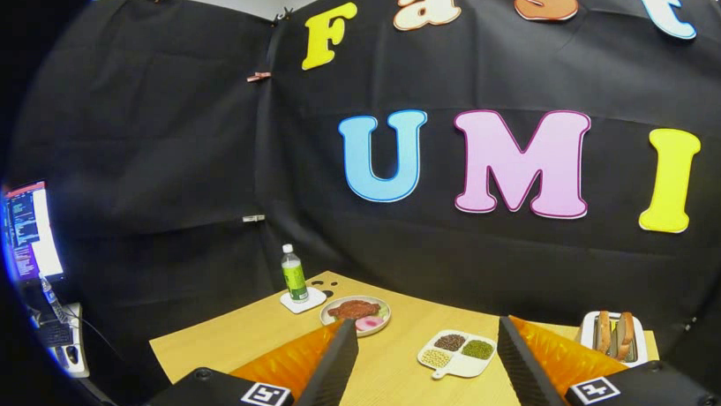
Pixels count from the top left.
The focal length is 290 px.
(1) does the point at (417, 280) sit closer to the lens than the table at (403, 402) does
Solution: No
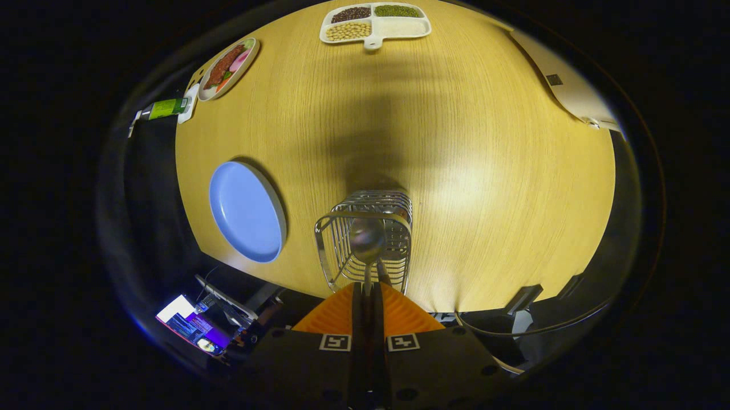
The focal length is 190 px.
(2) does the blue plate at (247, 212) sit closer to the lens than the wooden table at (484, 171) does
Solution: No
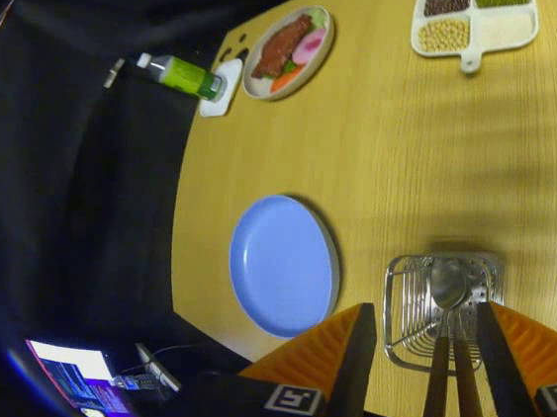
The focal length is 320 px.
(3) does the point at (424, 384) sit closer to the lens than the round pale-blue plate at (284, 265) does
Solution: Yes
